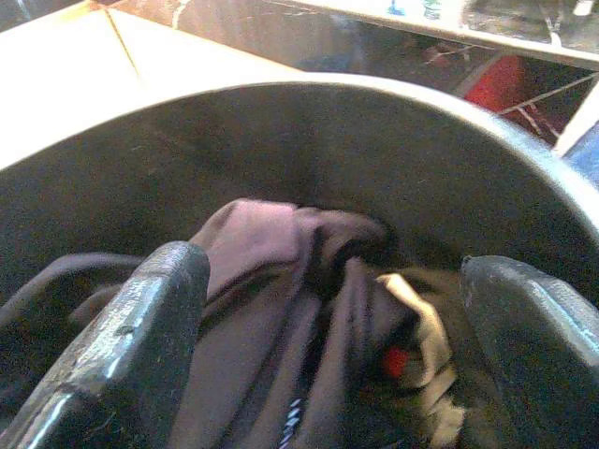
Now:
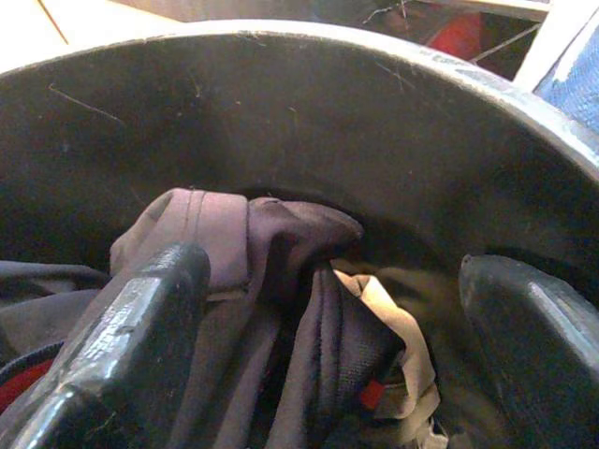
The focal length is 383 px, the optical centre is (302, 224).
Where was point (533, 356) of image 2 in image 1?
on the gripper
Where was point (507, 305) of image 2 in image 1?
on the gripper
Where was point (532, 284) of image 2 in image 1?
on the gripper
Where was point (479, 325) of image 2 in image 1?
on the gripper
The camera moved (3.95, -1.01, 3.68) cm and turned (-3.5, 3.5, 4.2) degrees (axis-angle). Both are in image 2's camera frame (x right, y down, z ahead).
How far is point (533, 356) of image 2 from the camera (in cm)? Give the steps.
Match in image 1: it moves with the camera, so can't triangulate
Estimated depth: about 7.4 cm
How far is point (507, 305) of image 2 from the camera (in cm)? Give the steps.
Match in image 1: it moves with the camera, so can't triangulate
Estimated depth: about 8.2 cm
